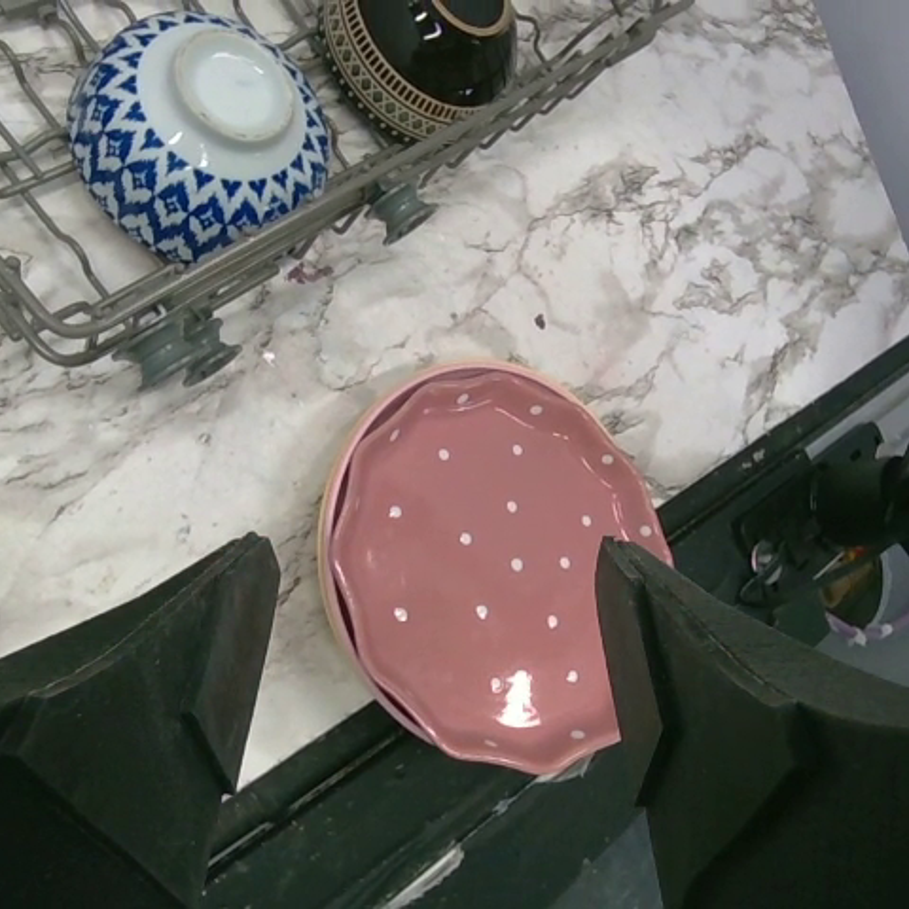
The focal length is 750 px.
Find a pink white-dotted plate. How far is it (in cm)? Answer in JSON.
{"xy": [491, 569], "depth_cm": 37.3}
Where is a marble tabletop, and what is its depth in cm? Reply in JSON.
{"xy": [671, 247], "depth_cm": 52.6}
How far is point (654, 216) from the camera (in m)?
0.522
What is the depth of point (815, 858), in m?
0.063
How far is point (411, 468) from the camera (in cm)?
36.8
